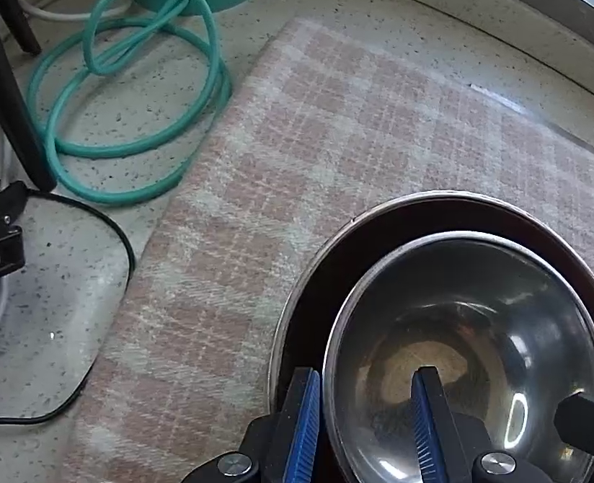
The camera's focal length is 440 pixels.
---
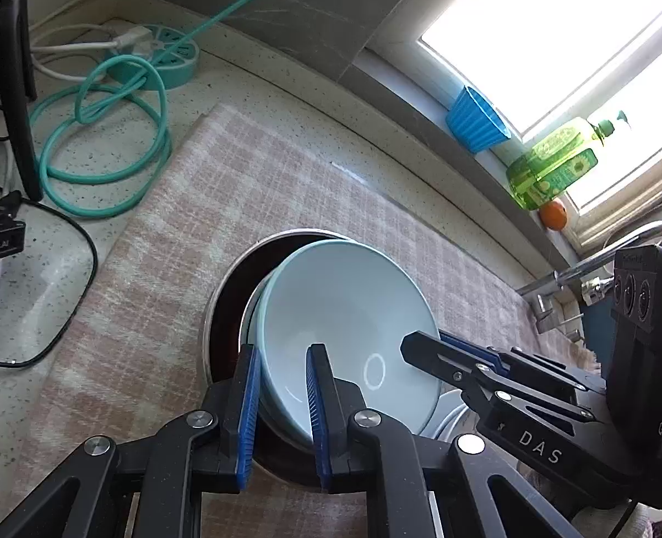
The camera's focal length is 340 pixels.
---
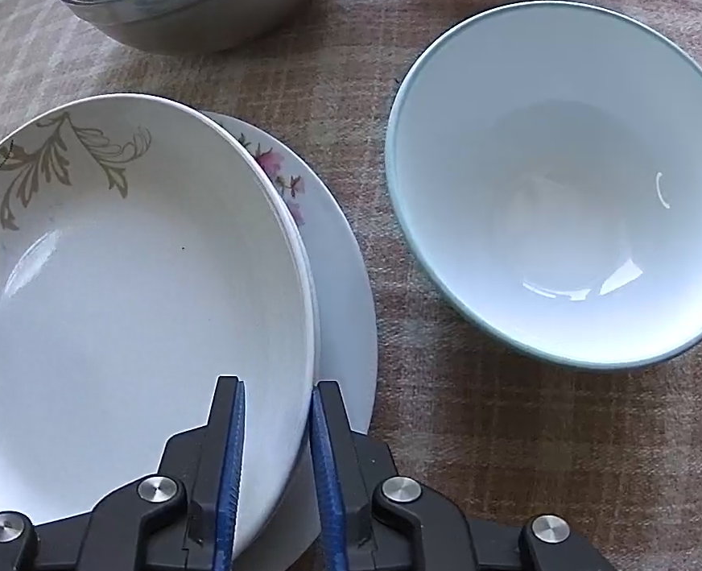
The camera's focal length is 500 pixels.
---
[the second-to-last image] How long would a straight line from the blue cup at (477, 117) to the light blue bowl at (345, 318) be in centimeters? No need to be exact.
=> approximately 43 centimetres
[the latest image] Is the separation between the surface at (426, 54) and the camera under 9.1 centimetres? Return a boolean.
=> false
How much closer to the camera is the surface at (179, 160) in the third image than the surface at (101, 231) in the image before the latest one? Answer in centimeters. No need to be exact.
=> 6 centimetres
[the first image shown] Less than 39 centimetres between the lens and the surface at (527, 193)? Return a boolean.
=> true
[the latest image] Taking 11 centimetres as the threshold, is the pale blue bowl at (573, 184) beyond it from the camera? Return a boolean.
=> true
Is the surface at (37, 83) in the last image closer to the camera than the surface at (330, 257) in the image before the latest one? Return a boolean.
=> false
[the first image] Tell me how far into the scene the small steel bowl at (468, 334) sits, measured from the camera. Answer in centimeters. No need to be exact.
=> approximately 16 centimetres
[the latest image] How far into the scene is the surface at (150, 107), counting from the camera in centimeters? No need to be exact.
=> approximately 15 centimetres
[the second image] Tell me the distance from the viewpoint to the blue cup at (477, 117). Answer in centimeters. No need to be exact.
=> approximately 44 centimetres
